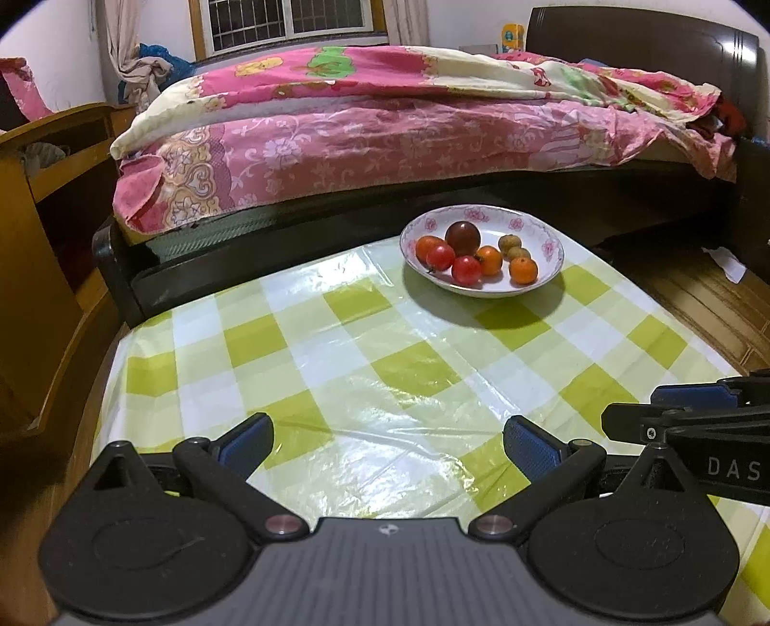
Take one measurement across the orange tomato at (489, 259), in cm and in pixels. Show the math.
True size ≈ 3.3 cm
Edge pixels: (485, 245), (495, 274)
Size in the image = sqrt((495 - 485)^2 + (274 - 245)^2) = 31 px
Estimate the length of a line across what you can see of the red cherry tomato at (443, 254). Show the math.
True size ≈ 3.0 cm
Edge pixels: (430, 268), (451, 247)
Size in the image = sqrt((451 - 430)^2 + (268 - 247)^2) = 30 px
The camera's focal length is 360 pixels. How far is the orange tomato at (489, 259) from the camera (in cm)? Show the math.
Distance from the camera = focal length * true size / size in the image = 360 * 3.3 / 31 = 38.3 cm
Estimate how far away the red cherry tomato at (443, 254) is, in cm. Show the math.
Distance from the camera = focal length * true size / size in the image = 360 * 3.0 / 30 = 36.0 cm
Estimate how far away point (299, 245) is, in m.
0.410
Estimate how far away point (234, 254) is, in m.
0.385
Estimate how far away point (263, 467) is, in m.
0.232
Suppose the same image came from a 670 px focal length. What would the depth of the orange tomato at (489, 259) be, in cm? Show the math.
Distance from the camera = focal length * true size / size in the image = 670 * 3.3 / 31 = 71.3 cm
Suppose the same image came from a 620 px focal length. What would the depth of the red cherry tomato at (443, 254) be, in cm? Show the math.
Distance from the camera = focal length * true size / size in the image = 620 * 3.0 / 30 = 62.0 cm
